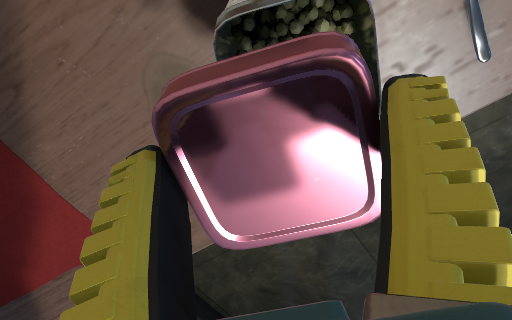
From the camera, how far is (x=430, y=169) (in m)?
0.081

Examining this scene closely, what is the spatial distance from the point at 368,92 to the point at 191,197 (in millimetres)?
75

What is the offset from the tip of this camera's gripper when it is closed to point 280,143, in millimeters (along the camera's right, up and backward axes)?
(1, 2, 11)

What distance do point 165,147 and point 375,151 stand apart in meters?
0.074

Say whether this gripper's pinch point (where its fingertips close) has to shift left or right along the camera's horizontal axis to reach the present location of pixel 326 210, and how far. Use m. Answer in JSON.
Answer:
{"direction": "right", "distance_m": 0.021}

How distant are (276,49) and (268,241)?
78mm

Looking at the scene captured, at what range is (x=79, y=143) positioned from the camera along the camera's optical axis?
33.6cm

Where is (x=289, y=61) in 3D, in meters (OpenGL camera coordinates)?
(0.010, 0.030, -0.112)

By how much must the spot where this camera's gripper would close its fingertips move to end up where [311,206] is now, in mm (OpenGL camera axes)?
(15, -22, -4)

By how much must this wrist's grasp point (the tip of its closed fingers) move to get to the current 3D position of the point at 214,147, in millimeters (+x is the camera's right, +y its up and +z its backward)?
(-22, 0, 9)

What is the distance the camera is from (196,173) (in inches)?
5.41

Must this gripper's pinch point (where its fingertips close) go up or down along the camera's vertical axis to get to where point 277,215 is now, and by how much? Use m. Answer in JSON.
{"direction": "down", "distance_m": 0.026}

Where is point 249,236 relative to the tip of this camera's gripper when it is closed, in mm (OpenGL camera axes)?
(-10, -36, -14)

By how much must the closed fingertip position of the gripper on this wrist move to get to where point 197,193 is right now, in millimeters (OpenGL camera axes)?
(-30, -17, -1)

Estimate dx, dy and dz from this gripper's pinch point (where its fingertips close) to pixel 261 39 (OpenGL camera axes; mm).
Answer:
(-4, 66, -73)

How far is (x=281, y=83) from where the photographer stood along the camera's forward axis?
0.117 metres

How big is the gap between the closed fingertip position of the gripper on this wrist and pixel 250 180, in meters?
0.015

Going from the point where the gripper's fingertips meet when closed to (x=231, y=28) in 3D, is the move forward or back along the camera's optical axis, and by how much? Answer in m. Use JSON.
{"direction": "forward", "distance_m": 0.076}

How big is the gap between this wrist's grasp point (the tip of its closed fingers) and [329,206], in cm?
3.1

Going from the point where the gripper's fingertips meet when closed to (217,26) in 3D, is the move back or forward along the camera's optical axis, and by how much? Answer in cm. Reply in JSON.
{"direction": "forward", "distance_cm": 2.7}
